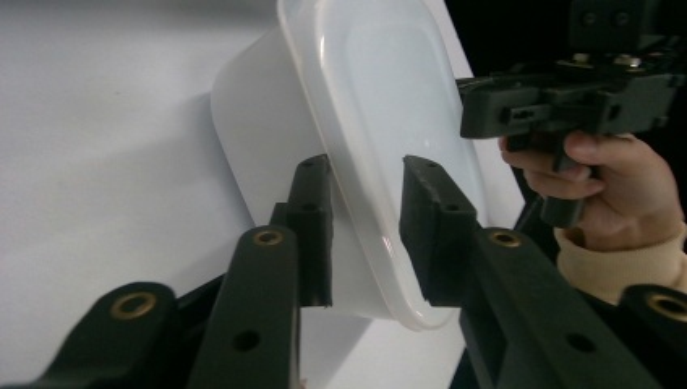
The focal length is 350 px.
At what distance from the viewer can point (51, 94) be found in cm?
10.8

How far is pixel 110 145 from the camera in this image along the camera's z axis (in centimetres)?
11.8

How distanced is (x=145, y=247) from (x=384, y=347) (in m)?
0.14

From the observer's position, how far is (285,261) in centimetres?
6.6

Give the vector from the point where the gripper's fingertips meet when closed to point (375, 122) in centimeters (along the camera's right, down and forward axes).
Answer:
(0.1, -2.6, 0.7)

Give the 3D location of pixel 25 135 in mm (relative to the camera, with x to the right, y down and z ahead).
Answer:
(-92, -17, 101)

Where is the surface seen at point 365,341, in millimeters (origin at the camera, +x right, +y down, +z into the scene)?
(12, 78, 187)

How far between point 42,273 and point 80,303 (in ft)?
0.04

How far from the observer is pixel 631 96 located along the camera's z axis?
0.17 meters

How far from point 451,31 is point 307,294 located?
470 mm

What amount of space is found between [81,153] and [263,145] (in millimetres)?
57

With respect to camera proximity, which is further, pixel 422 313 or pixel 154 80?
pixel 154 80

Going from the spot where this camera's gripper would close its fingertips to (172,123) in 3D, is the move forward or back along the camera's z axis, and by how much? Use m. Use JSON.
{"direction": "forward", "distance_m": 0.025}

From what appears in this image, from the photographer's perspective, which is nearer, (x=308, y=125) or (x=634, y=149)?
(x=308, y=125)

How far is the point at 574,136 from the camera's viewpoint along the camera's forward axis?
18.6cm

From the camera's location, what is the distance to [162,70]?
13.9cm

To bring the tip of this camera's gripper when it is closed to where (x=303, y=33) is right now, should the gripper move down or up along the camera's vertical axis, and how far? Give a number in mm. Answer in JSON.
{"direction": "up", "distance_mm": 49}

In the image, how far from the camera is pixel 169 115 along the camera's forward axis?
0.447ft

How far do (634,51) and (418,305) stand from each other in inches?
8.19

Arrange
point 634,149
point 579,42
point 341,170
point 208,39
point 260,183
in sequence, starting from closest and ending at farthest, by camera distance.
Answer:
point 341,170 < point 260,183 < point 208,39 < point 634,149 < point 579,42

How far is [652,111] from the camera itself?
0.18 metres

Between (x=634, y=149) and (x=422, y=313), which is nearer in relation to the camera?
(x=422, y=313)

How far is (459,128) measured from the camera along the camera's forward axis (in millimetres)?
190

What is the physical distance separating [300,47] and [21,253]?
95 mm

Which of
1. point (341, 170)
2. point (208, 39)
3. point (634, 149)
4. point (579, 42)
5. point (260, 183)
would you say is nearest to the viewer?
point (341, 170)

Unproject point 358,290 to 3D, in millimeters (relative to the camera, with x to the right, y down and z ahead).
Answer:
(5, 33, 120)

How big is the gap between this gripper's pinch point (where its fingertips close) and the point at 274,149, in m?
0.04
